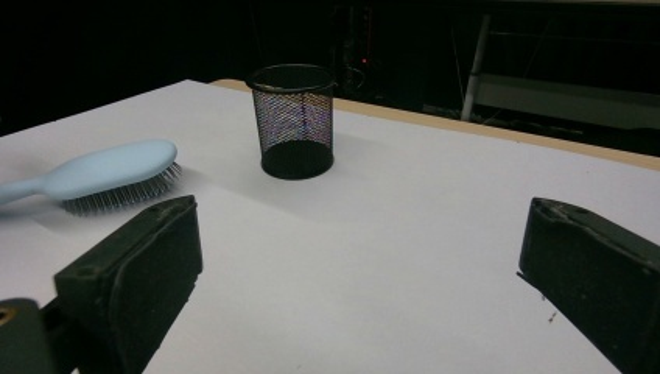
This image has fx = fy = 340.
The longest side of the cup is approximately 13 cm.
From where the picture was taken, the cup is about 32 cm away.
To fit around the cup, the fingers should spread 7 cm.
Along the camera's viewing axis, the brush is 30 cm out.
